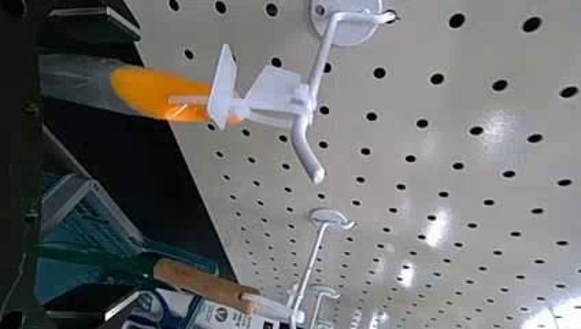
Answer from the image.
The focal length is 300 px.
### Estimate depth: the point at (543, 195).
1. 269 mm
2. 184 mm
2

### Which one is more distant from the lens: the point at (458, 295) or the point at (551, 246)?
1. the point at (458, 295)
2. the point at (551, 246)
1

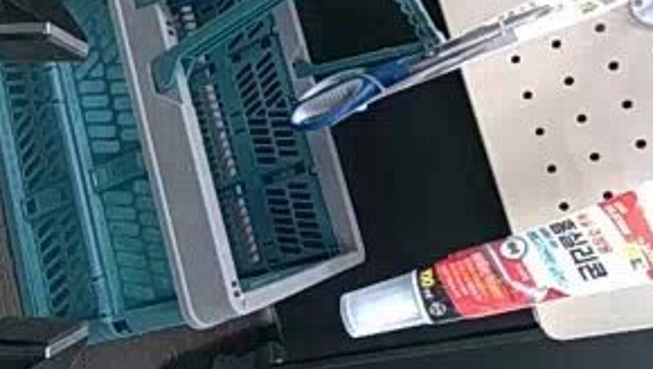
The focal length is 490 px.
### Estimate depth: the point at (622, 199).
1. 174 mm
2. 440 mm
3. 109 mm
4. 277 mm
4

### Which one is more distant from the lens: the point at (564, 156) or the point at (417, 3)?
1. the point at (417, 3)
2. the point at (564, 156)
2

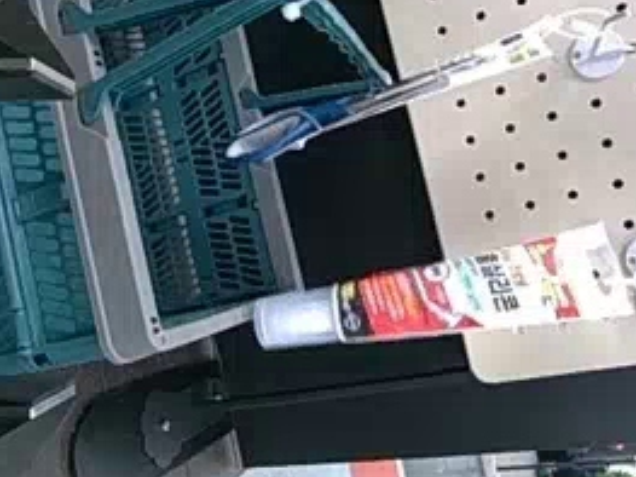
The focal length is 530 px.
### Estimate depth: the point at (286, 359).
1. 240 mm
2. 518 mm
2

